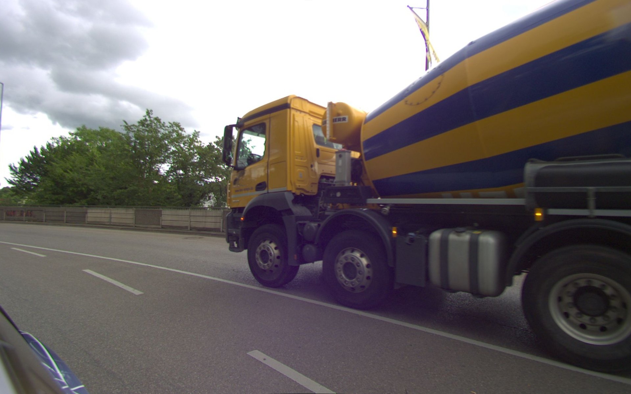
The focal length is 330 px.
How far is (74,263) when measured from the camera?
794 centimetres

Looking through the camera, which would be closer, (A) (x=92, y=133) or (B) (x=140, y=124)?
(B) (x=140, y=124)

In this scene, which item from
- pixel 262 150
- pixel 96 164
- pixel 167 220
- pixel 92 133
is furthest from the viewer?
pixel 92 133

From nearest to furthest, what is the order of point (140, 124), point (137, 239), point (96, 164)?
1. point (137, 239)
2. point (140, 124)
3. point (96, 164)

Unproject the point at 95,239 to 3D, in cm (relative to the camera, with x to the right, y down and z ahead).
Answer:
(-853, 170, 1298)

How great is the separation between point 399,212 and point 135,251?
8.36 metres

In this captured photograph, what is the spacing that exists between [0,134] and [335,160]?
105 ft

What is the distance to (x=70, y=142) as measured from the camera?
37.0 m

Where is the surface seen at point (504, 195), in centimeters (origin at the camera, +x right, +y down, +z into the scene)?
(203, 0, 343)

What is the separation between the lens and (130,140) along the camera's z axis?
26736 millimetres

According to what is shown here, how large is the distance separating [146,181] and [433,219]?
93.2 ft

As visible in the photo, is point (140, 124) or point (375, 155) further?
point (140, 124)

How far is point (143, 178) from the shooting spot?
27.2 m

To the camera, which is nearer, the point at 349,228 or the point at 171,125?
the point at 349,228

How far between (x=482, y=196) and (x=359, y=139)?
7.20ft

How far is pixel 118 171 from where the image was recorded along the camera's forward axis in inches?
1233

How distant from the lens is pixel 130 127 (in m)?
26.4

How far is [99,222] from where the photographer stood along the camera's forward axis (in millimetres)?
18341

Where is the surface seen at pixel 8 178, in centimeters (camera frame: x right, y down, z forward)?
(-3084, -171, 3342)

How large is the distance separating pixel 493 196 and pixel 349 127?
2.27 m

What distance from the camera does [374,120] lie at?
569 centimetres

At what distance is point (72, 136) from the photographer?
4097 cm

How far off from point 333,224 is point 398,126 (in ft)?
5.54
